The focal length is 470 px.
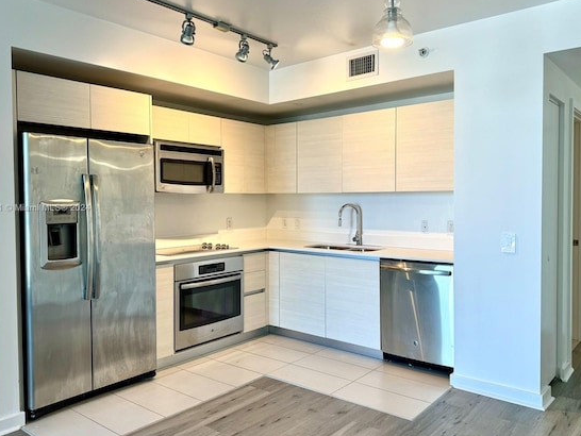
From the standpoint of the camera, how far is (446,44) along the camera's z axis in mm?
3324

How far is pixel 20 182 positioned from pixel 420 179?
2.86 m

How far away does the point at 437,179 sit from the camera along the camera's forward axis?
12.2 ft

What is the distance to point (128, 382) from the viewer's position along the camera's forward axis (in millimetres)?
3397

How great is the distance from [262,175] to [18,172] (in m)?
2.47

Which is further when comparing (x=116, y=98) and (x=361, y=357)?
(x=361, y=357)

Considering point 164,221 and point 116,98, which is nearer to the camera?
point 116,98

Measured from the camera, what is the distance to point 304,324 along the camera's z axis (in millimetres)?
4321

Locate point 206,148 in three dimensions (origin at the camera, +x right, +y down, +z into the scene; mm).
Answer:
(-763, -638, 4264)

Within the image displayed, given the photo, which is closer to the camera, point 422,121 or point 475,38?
point 475,38

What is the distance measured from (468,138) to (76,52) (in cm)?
269

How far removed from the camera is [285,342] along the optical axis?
14.4 feet

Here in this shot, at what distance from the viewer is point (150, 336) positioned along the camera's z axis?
11.4 feet

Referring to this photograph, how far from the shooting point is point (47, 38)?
9.49 feet

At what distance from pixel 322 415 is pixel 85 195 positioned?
6.76ft

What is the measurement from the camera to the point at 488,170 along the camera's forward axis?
313 cm

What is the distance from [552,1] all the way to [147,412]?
11.8 ft

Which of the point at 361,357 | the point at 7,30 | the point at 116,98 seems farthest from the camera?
the point at 361,357

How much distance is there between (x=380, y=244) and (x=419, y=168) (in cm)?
96

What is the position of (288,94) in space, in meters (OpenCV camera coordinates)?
(-0.01, -1.15, 4.32)

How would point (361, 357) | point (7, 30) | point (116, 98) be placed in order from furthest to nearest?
point (361, 357) → point (116, 98) → point (7, 30)

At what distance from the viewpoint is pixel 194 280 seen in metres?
3.86

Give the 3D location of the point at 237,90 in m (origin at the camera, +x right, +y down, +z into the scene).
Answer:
(-0.47, -1.13, 4.12)
